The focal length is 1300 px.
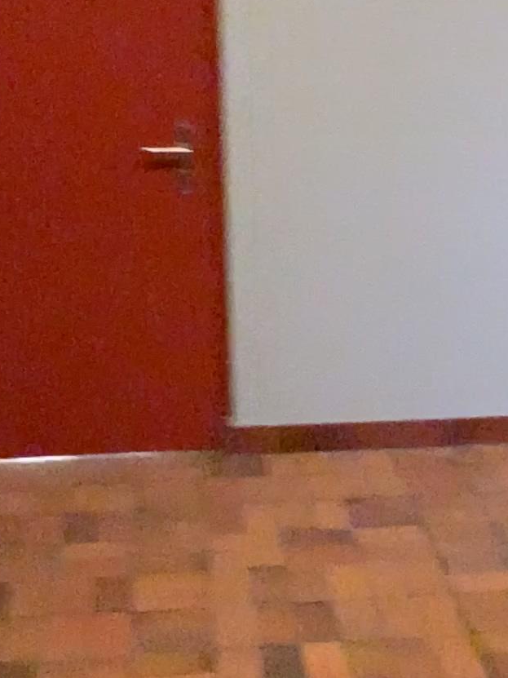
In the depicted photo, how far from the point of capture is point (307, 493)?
3935mm

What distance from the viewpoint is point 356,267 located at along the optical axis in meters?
4.12

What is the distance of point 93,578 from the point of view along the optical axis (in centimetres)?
343

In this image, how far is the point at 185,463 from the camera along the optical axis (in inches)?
165

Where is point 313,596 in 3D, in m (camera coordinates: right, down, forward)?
(0.15, 0.65, 3.31)

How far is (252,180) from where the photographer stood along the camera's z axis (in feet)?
13.2

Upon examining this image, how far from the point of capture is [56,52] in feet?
12.8

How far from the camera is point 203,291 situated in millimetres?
4158

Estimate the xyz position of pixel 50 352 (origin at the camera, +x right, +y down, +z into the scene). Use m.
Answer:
(-0.65, 0.04, 4.17)

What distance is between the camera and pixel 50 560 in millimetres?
3546

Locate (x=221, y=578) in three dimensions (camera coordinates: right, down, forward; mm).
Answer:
(-84, 627, 3422)

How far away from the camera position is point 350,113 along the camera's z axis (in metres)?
3.98
